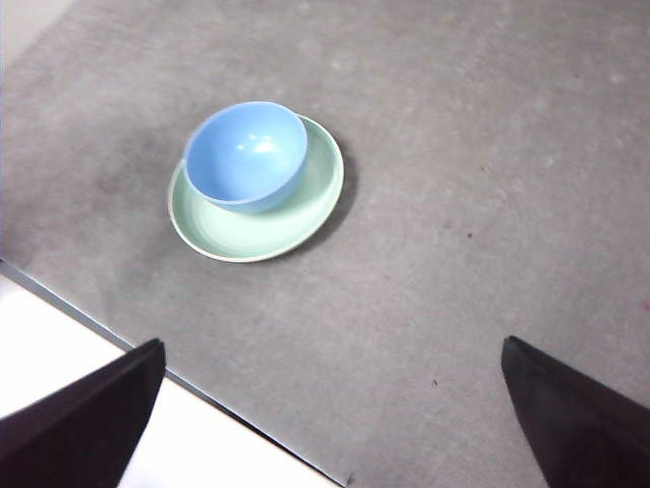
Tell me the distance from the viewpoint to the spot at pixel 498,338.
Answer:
The camera is 40.2 cm from the spot at pixel 498,338.
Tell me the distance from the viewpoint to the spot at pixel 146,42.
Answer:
The camera is 69.9 cm from the spot at pixel 146,42.
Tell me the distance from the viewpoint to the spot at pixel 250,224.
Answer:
The camera is 50.6 cm from the spot at pixel 250,224.
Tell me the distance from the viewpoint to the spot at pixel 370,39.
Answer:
The camera is 60.9 cm from the spot at pixel 370,39.
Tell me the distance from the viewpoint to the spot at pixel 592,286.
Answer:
The camera is 40.6 cm from the spot at pixel 592,286.
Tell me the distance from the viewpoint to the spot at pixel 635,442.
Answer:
The camera is 7.4 cm from the spot at pixel 635,442.
